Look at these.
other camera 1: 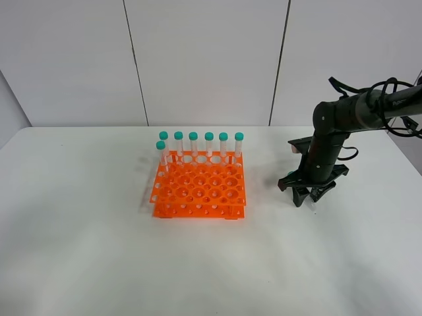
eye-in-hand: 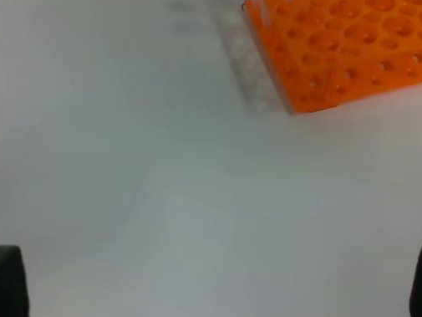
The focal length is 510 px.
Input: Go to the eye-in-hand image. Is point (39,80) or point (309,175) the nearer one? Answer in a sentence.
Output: Point (309,175) is the nearer one.
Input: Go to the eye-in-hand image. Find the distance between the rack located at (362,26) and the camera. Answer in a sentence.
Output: Its depth is about 16.7 in.
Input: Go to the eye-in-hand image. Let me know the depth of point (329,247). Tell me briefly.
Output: Estimated at 14.1 in.
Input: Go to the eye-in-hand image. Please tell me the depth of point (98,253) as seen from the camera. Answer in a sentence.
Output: That's 14.1 in.
